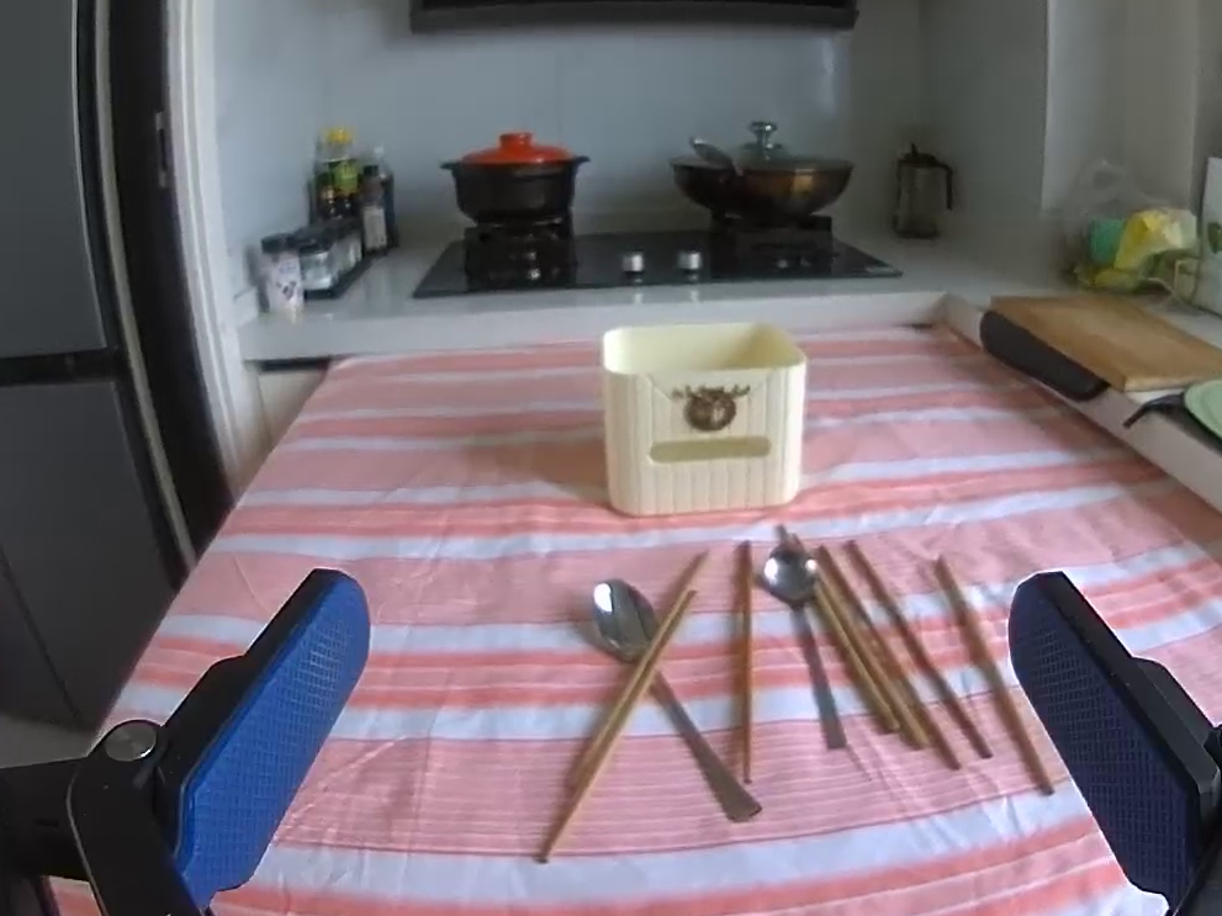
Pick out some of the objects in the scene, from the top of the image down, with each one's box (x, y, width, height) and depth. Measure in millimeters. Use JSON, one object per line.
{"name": "black pot", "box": [671, 122, 182, 104], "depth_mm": 1186}
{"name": "black pot", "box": [443, 136, 145, 88], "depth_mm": 1197}
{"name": "black gas stove", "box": [414, 217, 485, 81], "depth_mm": 1205}
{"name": "cream plastic basket", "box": [602, 324, 204, 191], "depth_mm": 593}
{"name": "wooden chopstick", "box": [781, 529, 120, 203], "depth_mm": 438}
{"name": "metal spoon", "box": [758, 538, 89, 212], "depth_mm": 515}
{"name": "wooden chopstick", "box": [820, 550, 138, 217], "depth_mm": 377}
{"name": "metal spoon", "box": [592, 579, 170, 243], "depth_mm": 464}

